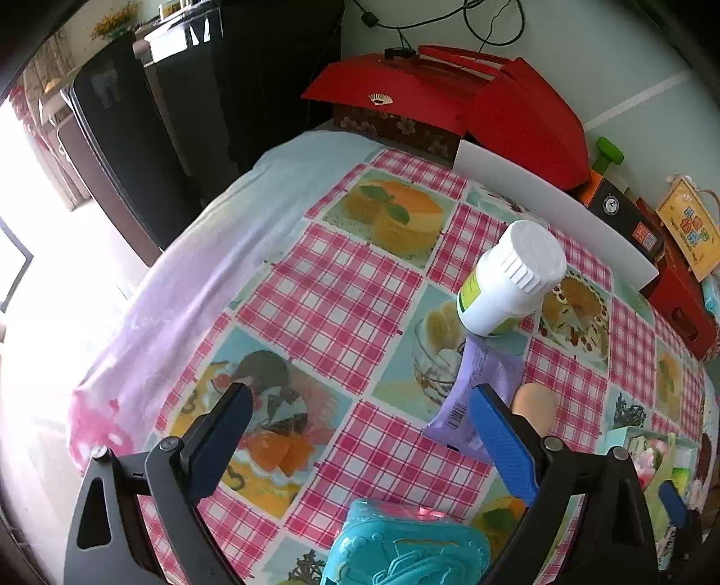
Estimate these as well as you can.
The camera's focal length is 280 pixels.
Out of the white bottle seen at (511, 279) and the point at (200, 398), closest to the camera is the white bottle seen at (511, 279).
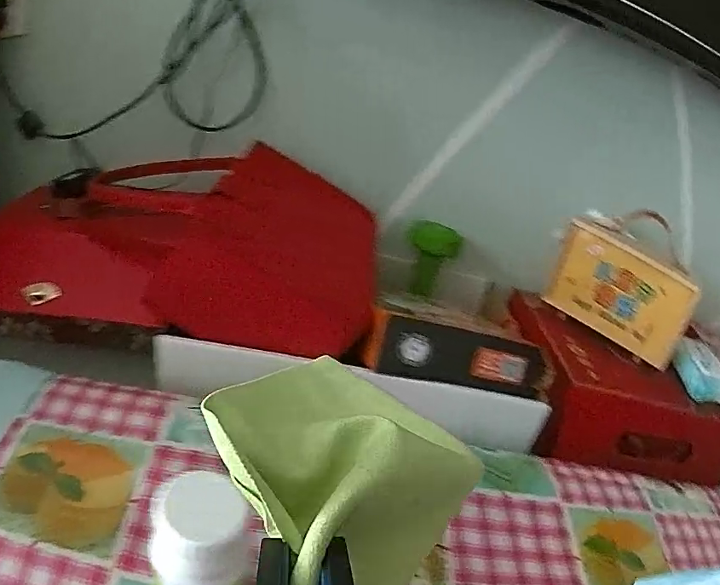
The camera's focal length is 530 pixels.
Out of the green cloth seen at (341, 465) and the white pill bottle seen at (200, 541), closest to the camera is the green cloth.
